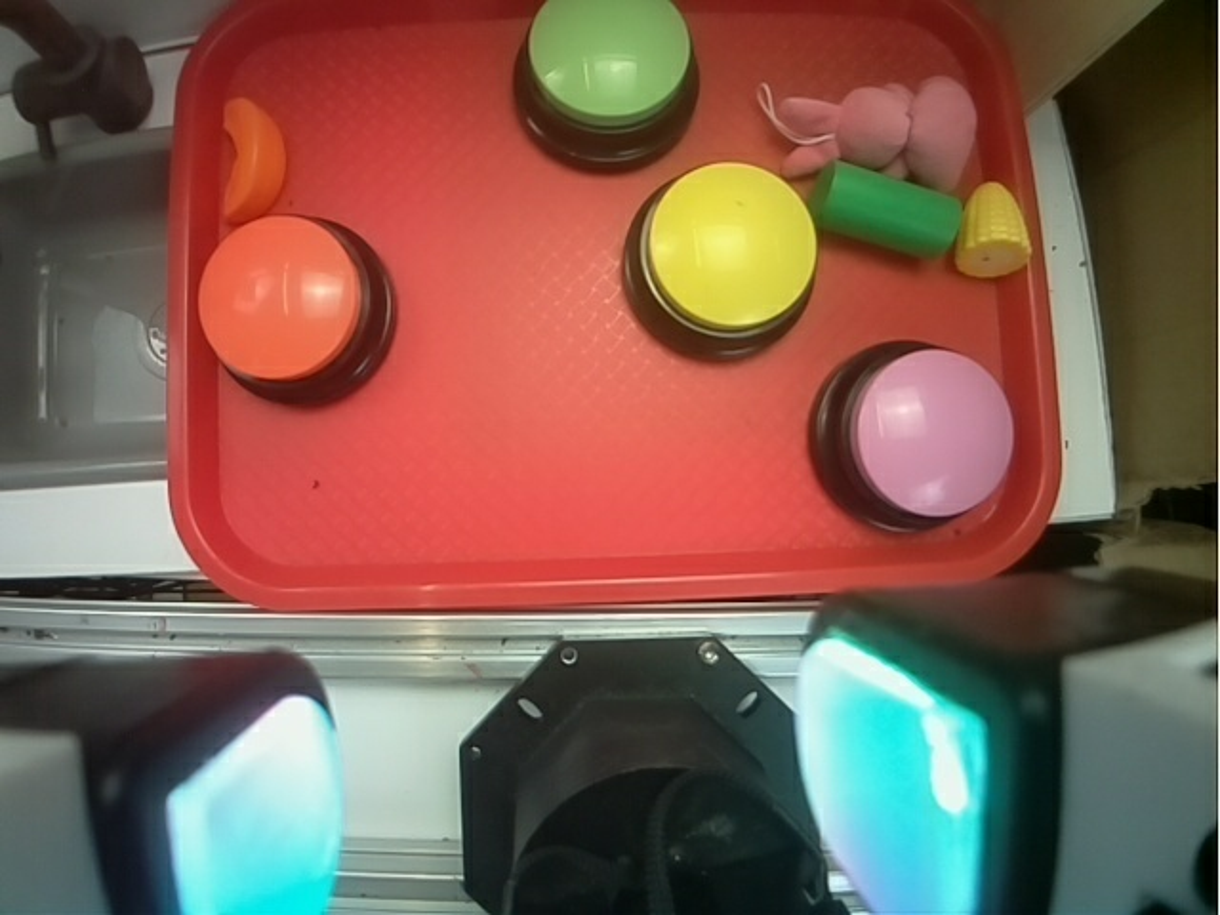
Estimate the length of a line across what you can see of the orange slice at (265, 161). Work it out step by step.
Actual size ≈ 2.4 cm
Opposite edges: (234, 161), (287, 162)
Apparent size = √((287 − 234)² + (162 − 161)²) = 53 px
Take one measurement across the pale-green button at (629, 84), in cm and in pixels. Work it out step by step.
Actual size ≈ 8.1 cm
Opposite edges: (517, 84), (696, 84)
Apparent size = 696 − 517 = 179 px
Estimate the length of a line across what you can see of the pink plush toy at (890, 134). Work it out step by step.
Actual size ≈ 8.5 cm
Opposite edges: (784, 134), (975, 134)
Apparent size = 975 − 784 = 191 px
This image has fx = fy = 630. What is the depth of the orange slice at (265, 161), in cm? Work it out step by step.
Depth = focal length × actual size ÷ apparent size = 630 × 2.4 ÷ 53 = 28.5 cm
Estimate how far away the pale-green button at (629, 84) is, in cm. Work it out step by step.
Depth = focal length × actual size ÷ apparent size = 630 × 8.1 ÷ 179 = 28.5 cm
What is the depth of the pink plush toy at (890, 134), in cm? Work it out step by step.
Depth = focal length × actual size ÷ apparent size = 630 × 8.5 ÷ 191 = 28.0 cm
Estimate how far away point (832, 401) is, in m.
0.285
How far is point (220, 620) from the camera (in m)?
0.293
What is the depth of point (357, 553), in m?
0.291
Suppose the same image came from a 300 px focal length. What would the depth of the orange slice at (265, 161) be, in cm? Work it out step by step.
Depth = focal length × actual size ÷ apparent size = 300 × 2.4 ÷ 53 = 13.6 cm
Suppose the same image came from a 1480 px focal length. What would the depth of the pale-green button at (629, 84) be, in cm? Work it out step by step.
Depth = focal length × actual size ÷ apparent size = 1480 × 8.1 ÷ 179 = 67.0 cm
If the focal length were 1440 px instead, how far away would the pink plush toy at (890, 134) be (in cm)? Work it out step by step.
Depth = focal length × actual size ÷ apparent size = 1440 × 8.5 ÷ 191 = 64.1 cm
